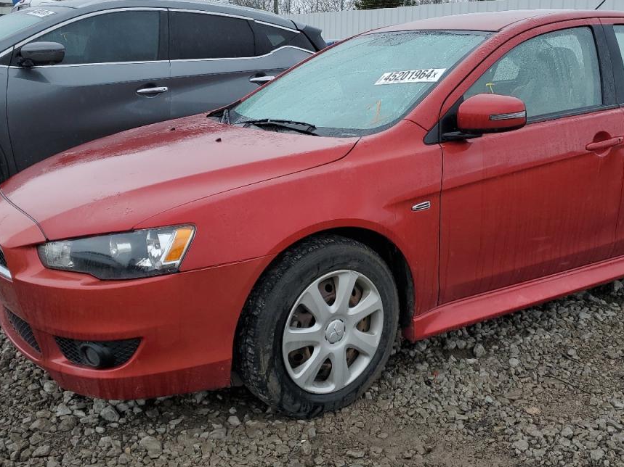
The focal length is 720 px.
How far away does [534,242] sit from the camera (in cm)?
325

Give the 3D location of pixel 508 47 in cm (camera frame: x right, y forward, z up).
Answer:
(89, 321, 85)

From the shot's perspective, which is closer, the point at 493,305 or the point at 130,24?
the point at 493,305

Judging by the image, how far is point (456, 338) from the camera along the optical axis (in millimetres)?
3510

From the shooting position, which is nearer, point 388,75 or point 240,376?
point 240,376

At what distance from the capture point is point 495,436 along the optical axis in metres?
2.77

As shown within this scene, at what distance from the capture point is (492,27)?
3.32m

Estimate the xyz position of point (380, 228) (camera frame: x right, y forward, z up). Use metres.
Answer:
(0.27, 2.78, 0.02)

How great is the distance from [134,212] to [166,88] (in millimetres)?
3292

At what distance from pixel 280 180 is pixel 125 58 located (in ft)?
11.0

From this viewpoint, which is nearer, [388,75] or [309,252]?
[309,252]

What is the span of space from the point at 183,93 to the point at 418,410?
3519mm

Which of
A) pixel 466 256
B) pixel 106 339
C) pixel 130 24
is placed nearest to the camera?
pixel 106 339

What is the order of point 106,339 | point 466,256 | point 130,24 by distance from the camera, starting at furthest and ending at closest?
point 130,24 > point 466,256 > point 106,339

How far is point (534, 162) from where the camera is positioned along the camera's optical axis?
3142mm

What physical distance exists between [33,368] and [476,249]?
6.61ft

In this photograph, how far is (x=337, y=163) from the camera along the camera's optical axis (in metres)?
2.74

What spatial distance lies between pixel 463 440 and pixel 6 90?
3.95 m

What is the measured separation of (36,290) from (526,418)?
1917 mm

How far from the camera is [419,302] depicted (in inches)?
118

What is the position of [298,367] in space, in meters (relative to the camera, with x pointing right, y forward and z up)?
(-0.05, 2.74, -0.51)

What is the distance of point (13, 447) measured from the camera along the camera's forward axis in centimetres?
276

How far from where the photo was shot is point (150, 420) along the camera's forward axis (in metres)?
2.90
